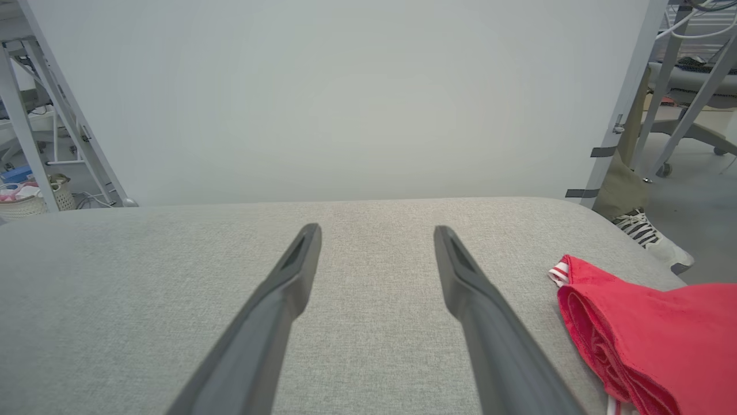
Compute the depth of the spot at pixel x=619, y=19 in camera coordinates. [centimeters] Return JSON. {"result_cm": 42.7}
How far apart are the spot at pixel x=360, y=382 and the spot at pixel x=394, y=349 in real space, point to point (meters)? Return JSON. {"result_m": 0.038}
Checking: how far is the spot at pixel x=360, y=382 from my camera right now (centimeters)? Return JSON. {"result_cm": 21.1}
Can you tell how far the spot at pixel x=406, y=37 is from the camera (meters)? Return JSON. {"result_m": 0.491}
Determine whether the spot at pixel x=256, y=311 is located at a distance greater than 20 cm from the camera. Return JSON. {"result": false}
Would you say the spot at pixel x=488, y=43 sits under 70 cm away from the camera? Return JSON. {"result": true}
